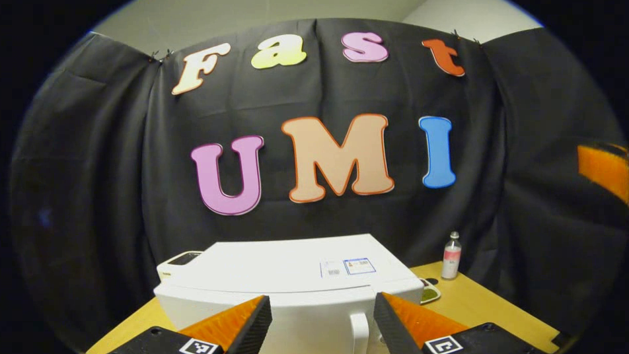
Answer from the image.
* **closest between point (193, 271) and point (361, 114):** point (193, 271)
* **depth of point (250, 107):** 69.4 centimetres
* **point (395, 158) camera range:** 65.7 centimetres
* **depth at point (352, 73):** 69.3 centimetres
